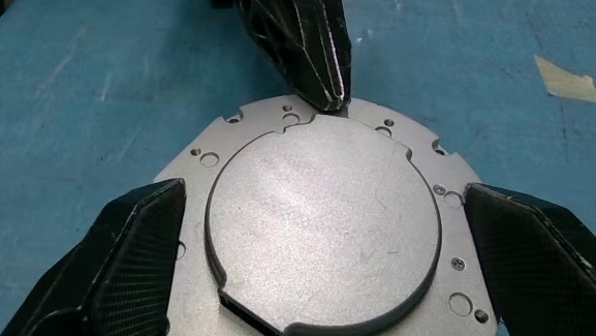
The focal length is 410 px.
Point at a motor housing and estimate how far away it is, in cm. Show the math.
Location: (327, 244)
Edges: (183, 247), (474, 246)
Span in pixels = √((474 − 183)² + (247 − 246)²) = 291 px
Physical span ≈ 6.7 cm
Distance = focal length × physical span / span in pixels = 410 × 6.7 / 291 = 9.4 cm
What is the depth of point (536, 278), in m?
0.07
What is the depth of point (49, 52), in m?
0.17
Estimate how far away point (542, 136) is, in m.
0.16
